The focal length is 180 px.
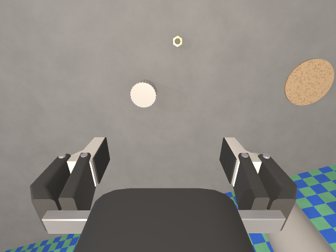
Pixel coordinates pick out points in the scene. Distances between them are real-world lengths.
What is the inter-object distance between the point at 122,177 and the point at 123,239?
442 millimetres

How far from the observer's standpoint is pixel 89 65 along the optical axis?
0.35 m

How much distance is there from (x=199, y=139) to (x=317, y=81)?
26.6cm

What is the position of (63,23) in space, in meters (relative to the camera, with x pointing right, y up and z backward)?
(-0.188, 0.183, -0.324)

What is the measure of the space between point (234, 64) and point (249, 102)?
0.09 meters

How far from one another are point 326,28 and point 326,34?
0.01m

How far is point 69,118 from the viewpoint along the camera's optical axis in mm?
402

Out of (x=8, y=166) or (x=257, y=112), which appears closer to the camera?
(x=257, y=112)

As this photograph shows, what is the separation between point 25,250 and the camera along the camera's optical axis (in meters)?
0.82

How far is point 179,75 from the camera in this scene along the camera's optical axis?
364 millimetres

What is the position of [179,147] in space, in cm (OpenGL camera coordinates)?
(2.7, -5.3, -43.6)

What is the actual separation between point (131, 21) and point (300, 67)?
0.33 meters

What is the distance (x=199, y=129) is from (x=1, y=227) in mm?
686

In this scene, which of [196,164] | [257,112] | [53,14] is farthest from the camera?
[196,164]

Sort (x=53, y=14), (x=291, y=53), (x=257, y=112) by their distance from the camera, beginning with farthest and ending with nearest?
1. (x=257, y=112)
2. (x=291, y=53)
3. (x=53, y=14)

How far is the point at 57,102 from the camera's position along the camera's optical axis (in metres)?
0.39

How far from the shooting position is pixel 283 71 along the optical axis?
0.36 meters

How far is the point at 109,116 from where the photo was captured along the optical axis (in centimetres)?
40.1

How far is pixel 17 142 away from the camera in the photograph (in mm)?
429

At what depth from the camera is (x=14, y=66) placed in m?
0.35

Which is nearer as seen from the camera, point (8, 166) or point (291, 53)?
point (291, 53)

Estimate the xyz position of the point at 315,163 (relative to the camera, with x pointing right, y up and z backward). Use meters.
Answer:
(0.374, -0.096, -0.458)
